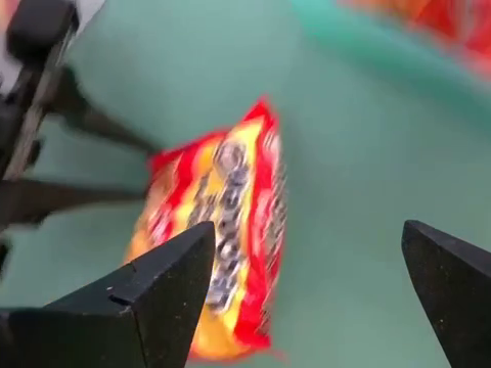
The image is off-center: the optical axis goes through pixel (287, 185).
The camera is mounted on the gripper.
camera frame (x right, y down, z forward): where is the orange-red Maruchan noodle packet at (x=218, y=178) relative to the fingertip point, in inches?
Answer: [-1.8, -0.8, 2.5]
